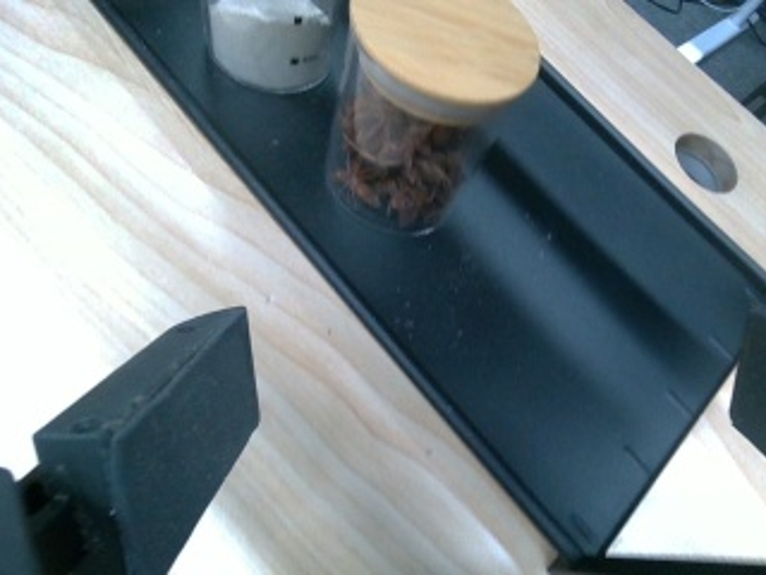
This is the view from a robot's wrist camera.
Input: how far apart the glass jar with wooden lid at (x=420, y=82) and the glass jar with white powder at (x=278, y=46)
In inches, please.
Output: around 4.0 inches
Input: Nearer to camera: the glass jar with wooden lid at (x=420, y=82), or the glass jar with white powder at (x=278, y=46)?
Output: the glass jar with wooden lid
